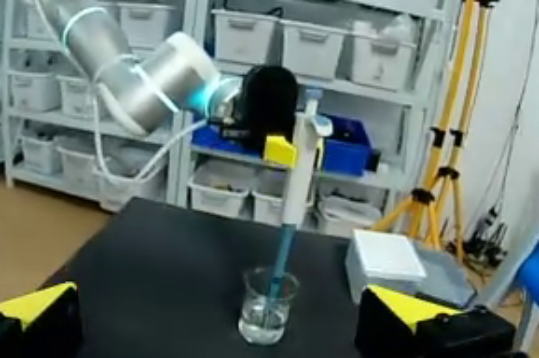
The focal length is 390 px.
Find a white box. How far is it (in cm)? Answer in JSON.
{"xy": [312, 53], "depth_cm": 165.3}
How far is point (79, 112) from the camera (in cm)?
210.4
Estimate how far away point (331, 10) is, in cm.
201.5
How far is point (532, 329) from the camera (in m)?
0.289
